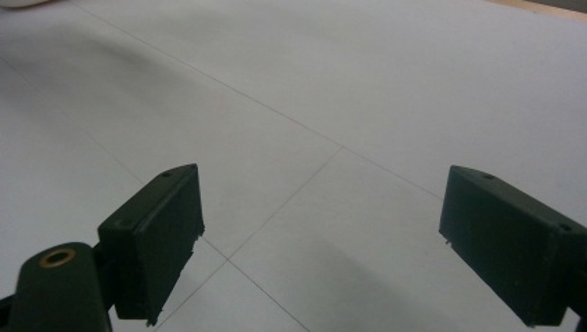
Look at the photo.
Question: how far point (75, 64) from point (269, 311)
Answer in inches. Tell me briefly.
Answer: Best guess: 10.0 inches.

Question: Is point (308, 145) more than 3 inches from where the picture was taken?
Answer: yes

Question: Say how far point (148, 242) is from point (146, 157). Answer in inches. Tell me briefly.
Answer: About 4.8 inches, straight-line.

